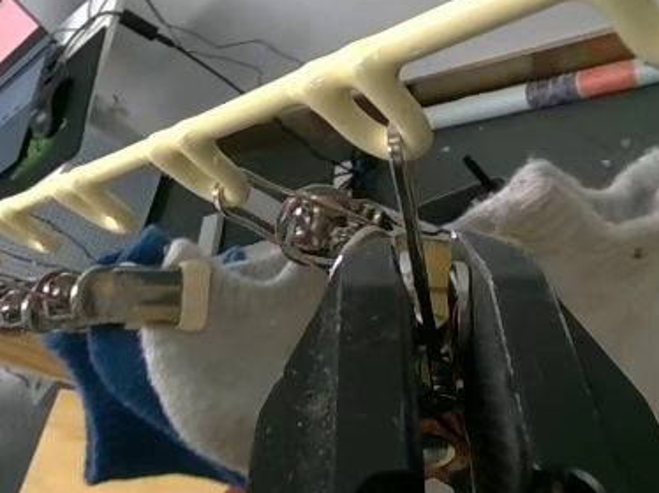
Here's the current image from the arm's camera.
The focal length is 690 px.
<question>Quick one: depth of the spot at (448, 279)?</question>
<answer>about 93 millimeters</answer>
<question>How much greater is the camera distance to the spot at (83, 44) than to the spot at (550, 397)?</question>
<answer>about 995 millimeters</answer>
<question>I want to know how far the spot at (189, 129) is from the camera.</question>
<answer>about 122 millimeters</answer>
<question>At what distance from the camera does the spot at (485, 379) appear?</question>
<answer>about 75 millimeters</answer>
